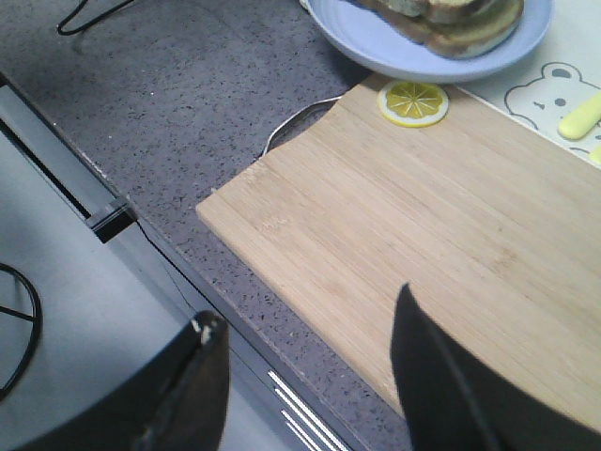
(1) What two moves in the plane perpendicular to the gripper's axis would put the TCP in line with the blue plate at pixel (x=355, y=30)?
[1] right by 4.9 centimetres, up by 8.0 centimetres [2] right by 4.9 centimetres, down by 8.0 centimetres [3] left by 4.9 centimetres, down by 8.0 centimetres [4] left by 4.9 centimetres, up by 8.0 centimetres
Solution: 1
(2) Is the bread at pixel (x=474, y=33) at a distance of less than 20 centimetres from the tips of the gripper fingers?
[1] Yes [2] No
Solution: 2
(3) Guess how far the blue plate is from the lens.
[1] 44.0 centimetres [2] 13.3 centimetres [3] 24.1 centimetres
Solution: 1
